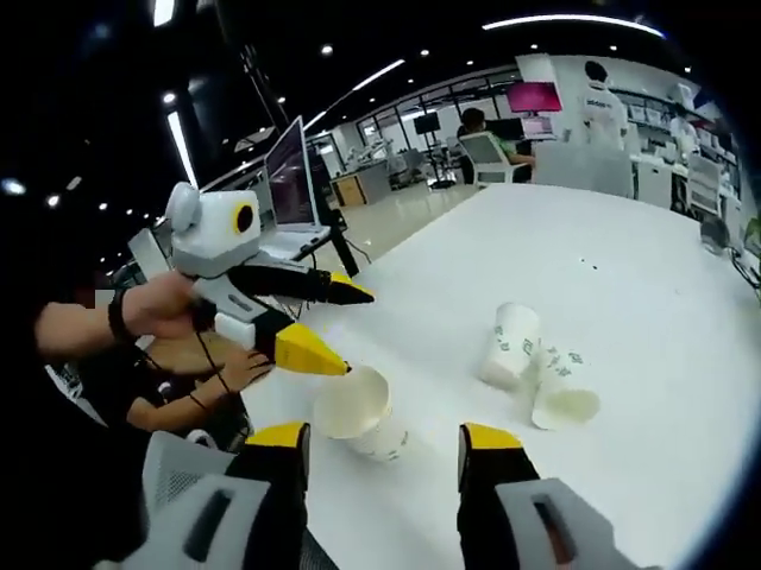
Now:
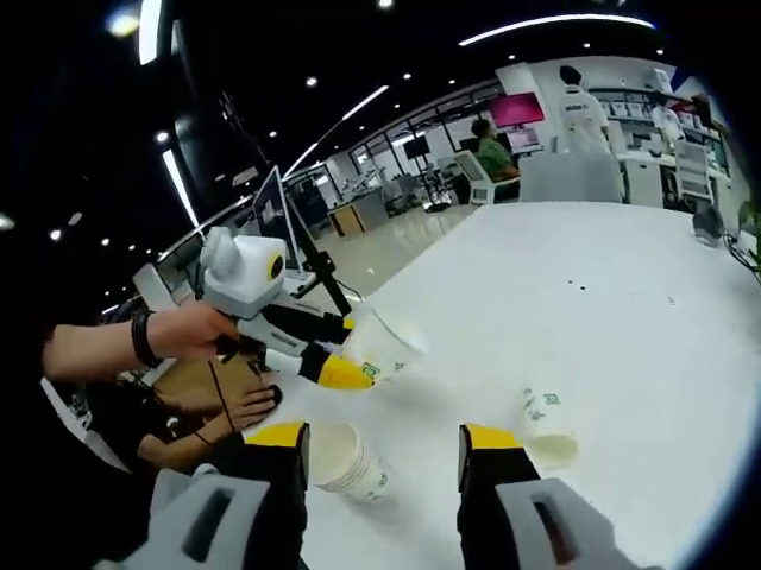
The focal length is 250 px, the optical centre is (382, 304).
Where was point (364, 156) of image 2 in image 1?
[372, 128]
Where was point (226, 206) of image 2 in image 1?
[227, 171]
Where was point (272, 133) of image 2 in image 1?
[281, 99]
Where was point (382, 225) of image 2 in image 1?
[384, 197]
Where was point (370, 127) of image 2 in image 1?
[381, 100]
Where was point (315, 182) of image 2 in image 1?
[319, 151]
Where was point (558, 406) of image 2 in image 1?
[582, 366]
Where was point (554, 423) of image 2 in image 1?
[579, 381]
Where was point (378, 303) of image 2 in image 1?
[389, 264]
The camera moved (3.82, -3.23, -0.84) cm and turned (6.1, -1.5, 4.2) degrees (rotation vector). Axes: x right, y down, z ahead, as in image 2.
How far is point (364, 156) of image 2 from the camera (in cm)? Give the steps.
Same point in image 1: (372, 128)
Lens distortion: too large to triangulate
Depth ≈ 543.5 cm
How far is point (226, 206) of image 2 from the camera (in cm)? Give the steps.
Same point in image 1: (227, 171)
Lens distortion: too large to triangulate
Depth ≈ 484.8 cm
